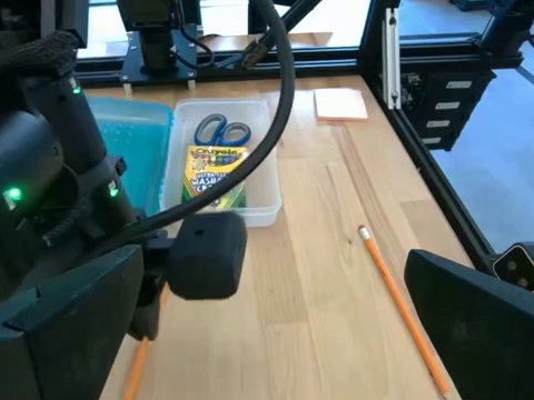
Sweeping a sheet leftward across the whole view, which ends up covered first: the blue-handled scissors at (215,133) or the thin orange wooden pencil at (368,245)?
the thin orange wooden pencil

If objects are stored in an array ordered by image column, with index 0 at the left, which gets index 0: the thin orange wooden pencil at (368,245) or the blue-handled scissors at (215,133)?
the blue-handled scissors

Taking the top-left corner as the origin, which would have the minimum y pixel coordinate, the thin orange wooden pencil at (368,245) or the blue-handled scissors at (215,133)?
the blue-handled scissors

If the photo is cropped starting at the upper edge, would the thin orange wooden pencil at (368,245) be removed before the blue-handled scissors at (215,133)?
no

